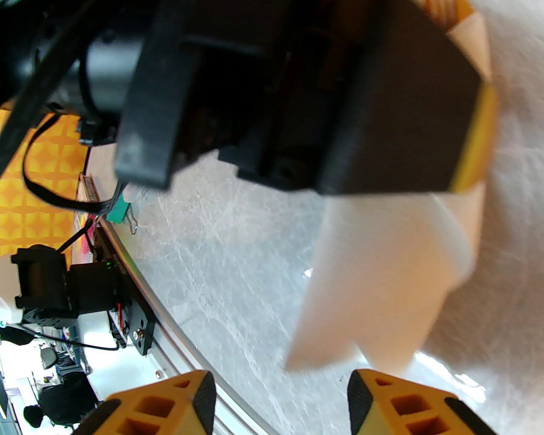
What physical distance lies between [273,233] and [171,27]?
142 mm

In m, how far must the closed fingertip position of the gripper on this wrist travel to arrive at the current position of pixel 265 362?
0.09

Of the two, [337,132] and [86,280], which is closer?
[337,132]

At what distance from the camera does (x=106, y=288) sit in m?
0.29

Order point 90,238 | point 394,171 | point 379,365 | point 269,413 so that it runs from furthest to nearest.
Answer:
point 90,238 → point 269,413 → point 379,365 → point 394,171

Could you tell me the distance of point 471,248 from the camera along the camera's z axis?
9.9 cm

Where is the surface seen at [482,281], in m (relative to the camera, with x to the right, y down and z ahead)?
(0.090, 0.021, 0.097)

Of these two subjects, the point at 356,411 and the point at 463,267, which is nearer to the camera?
the point at 356,411

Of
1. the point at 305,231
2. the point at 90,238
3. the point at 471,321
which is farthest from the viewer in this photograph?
the point at 90,238

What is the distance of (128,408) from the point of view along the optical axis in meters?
0.06

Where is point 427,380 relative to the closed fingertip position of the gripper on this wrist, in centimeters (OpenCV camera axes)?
(7.3, 2.4, 2.1)

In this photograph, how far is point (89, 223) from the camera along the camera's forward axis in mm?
320

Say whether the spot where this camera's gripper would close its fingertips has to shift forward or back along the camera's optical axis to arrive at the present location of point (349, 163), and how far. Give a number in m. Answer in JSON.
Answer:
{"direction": "back", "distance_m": 0.028}

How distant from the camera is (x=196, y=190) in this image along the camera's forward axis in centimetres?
21.2

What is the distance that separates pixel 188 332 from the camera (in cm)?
22.9

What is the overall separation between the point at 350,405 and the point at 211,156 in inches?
7.09

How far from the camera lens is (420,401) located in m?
0.06

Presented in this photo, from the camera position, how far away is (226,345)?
19.8cm

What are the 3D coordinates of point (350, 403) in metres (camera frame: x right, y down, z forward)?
(0.026, 0.060, 0.084)

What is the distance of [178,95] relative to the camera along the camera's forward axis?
0.107 feet

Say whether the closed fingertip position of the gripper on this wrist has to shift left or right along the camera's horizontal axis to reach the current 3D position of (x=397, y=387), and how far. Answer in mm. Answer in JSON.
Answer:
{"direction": "right", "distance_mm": 35}

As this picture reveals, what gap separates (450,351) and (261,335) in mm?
116

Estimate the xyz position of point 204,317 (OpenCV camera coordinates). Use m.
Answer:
(-0.055, 0.065, 0.212)

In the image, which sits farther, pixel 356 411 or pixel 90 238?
pixel 90 238

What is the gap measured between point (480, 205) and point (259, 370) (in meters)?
0.17

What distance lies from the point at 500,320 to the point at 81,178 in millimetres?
562

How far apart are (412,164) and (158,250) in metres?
0.24
